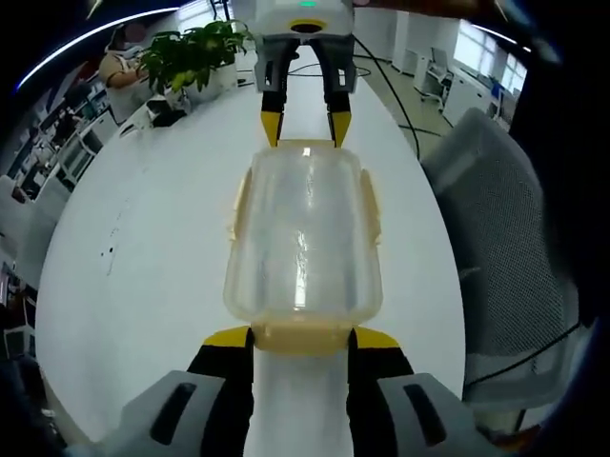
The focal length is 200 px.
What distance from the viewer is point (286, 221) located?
194 mm

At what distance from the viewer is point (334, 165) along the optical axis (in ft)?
0.719

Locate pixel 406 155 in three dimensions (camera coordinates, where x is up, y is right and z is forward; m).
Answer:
(0.156, 0.204, 0.334)

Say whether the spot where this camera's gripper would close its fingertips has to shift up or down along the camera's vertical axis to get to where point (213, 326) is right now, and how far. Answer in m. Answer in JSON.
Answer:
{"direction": "down", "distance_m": 0.055}

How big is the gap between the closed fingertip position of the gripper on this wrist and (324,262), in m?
0.060

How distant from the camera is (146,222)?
281 millimetres

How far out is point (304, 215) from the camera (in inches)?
7.70

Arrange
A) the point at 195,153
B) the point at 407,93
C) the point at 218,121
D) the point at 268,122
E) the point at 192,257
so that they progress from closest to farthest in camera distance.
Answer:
the point at 268,122
the point at 192,257
the point at 195,153
the point at 218,121
the point at 407,93

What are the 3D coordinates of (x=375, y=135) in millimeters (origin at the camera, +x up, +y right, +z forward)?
(208, 153, 364)

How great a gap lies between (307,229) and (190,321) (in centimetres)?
18.1

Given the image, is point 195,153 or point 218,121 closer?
point 195,153

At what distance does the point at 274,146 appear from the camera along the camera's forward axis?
199 mm

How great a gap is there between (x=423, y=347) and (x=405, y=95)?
3.373 meters

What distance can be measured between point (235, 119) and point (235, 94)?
20.4 cm

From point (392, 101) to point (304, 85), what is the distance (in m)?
2.368

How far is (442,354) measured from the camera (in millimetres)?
170

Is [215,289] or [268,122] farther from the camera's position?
[215,289]

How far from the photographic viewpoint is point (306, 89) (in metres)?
0.496

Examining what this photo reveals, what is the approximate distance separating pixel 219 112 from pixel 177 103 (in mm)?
238

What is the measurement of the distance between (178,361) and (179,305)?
0.246ft

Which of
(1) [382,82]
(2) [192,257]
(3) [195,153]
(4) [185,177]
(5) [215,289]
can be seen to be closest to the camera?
(5) [215,289]

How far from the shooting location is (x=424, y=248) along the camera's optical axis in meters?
0.240

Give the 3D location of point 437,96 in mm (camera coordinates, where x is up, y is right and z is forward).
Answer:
(2175, 2131, 2034)

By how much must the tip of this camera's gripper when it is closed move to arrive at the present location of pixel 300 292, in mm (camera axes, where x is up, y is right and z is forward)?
(4, 2, 36)

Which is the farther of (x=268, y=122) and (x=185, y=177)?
(x=185, y=177)

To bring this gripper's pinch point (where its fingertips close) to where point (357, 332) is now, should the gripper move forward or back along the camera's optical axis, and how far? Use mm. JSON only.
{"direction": "back", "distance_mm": 25}

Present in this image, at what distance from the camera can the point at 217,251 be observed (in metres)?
0.249
